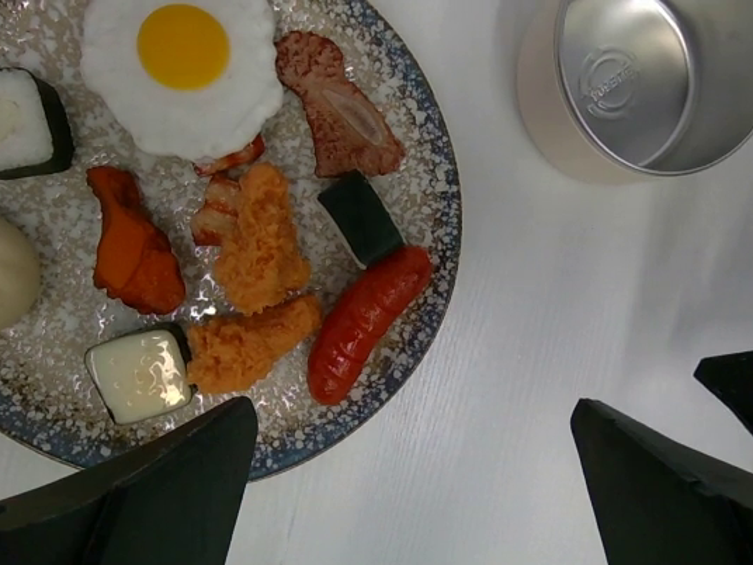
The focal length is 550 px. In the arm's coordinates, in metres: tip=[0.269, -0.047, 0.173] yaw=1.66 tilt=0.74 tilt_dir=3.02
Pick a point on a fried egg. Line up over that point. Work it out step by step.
Fried egg: pixel (184, 70)
Spot straight below the gripper: (372, 342)
Offset right in the image ≈ -0.084 m
Offset up in the image ≈ 0.125 m
Image right, in the arm's axes = (cos(yaw), sin(yaw)) = (cos(1.66), sin(1.66)) = (-0.089, 0.996)
Image up, in the arm's axes = (-sin(yaw), cos(yaw)) = (-0.996, -0.089)
Move = offset right · image right + offset up · image up = -0.084 · (-0.089, 0.996) + 0.125 · (-0.996, -0.089) = (-0.117, -0.095) m
New position = tip + move = (0.269, -0.047) + (-0.117, -0.095) = (0.152, -0.142) m
Length of the move = √((-0.117)² + (-0.095)²) = 0.151 m
Lined up to begin with (within 0.02 m)? 0.151 ≥ 0.02, so no
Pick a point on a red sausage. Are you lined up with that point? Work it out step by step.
Red sausage: pixel (387, 288)
Spot straight below the gripper: (372, 342)
Offset right in the image ≈ 0.006 m
Offset up in the image ≈ 0.028 m
Image right, in the arm's axes = (cos(yaw), sin(yaw)) = (cos(1.66), sin(1.66)) = (-0.089, 0.996)
Image up, in the arm's axes = (-sin(yaw), cos(yaw)) = (-0.996, -0.089)
Move = offset right · image right + offset up · image up = 0.006 · (-0.089, 0.996) + 0.028 · (-0.996, -0.089) = (-0.028, 0.003) m
New position = tip + move = (0.269, -0.047) + (-0.028, 0.003) = (0.241, -0.044) m
Length of the move = √((-0.028)² + 0.003²) = 0.028 m
Lined up (within 0.02 m)? 0.028 ≥ 0.02, so no
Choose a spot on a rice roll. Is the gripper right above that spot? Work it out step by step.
Rice roll: pixel (21, 127)
Spot straight below the gripper: (372, 342)
Offset right in the image ≈ -0.152 m
Offset up in the image ≈ 0.097 m
Image right, in the arm's axes = (cos(yaw), sin(yaw)) = (cos(1.66), sin(1.66)) = (-0.089, 0.996)
Image up, in the arm's axes = (-sin(yaw), cos(yaw)) = (-0.996, -0.089)
Move = offset right · image right + offset up · image up = -0.152 · (-0.089, 0.996) + 0.097 · (-0.996, -0.089) = (-0.083, -0.160) m
New position = tip + move = (0.269, -0.047) + (-0.083, -0.160) = (0.186, -0.207) m
Length of the move = √((-0.083)² + (-0.160)²) = 0.180 m
Lined up (within 0.02 m)? 0.180 ≥ 0.02, so no
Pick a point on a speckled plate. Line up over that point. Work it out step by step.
Speckled plate: pixel (34, 392)
Spot straight below the gripper: (372, 342)
Offset right in the image ≈ -0.168 m
Offset up in the image ≈ -0.026 m
Image right, in the arm's axes = (cos(yaw), sin(yaw)) = (cos(1.66), sin(1.66)) = (-0.089, 0.996)
Image up, in the arm's axes = (-sin(yaw), cos(yaw)) = (-0.996, -0.089)
Move = offset right · image right + offset up · image up = -0.168 · (-0.089, 0.996) + (-0.026) · (-0.996, -0.089) = (0.041, -0.165) m
New position = tip + move = (0.269, -0.047) + (0.041, -0.165) = (0.310, -0.212) m
Length of the move = √(0.041² + (-0.165)²) = 0.170 m
Lined up to begin with (within 0.02 m)? 0.170 ≥ 0.02, so no
